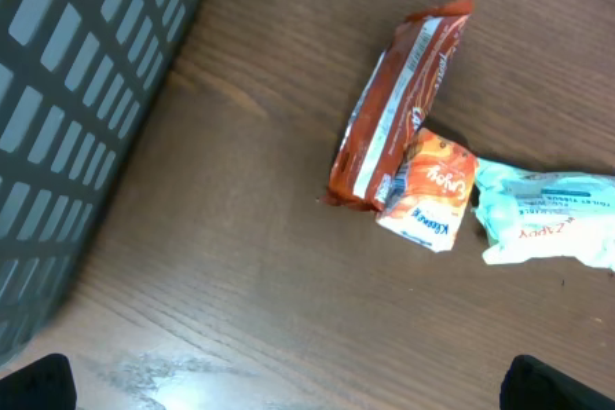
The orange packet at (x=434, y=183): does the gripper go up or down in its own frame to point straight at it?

Go down.

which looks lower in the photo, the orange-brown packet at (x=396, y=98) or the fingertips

In the photo, the fingertips appear lower than the orange-brown packet at (x=396, y=98).

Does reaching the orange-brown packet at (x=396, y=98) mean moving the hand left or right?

Going by the photo, right.

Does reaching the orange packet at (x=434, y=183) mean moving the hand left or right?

Going by the photo, right.

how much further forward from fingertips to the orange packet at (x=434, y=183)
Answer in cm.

Around 21.6 cm forward.

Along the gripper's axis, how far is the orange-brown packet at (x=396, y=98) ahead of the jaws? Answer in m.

Something like 0.249 m.

